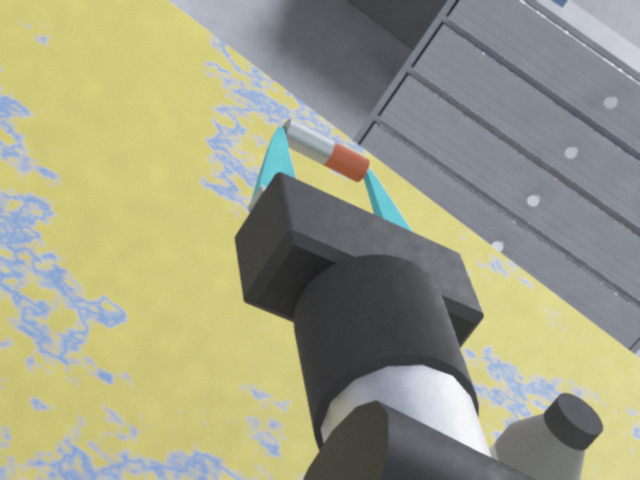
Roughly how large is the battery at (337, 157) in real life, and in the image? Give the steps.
Actual span ≈ 5.0 cm
Edge pixels: (285, 131), (366, 172)
Span in the image = √((366 - 285)² + (172 - 131)²) = 91 px
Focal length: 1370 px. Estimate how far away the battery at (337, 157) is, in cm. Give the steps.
Depth = focal length × actual span / span in the image = 1370 × 5.0 / 91 = 75.3 cm
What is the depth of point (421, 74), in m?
2.79
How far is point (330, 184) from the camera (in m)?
1.04
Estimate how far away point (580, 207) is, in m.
2.80
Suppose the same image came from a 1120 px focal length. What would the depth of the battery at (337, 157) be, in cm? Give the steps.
Depth = focal length × actual span / span in the image = 1120 × 5.0 / 91 = 61.5 cm
